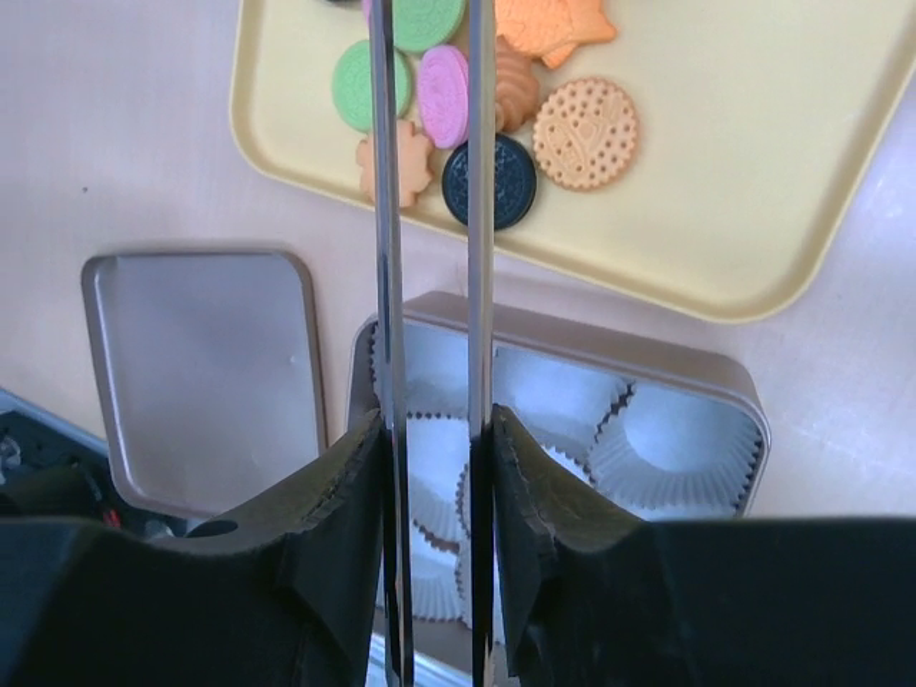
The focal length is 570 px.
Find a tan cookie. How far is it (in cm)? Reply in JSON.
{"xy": [587, 125], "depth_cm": 25.4}
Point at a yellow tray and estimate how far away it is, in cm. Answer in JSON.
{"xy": [767, 99], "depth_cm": 23.6}
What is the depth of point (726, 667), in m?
0.03
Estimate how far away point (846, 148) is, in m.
0.23
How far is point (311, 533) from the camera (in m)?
0.07
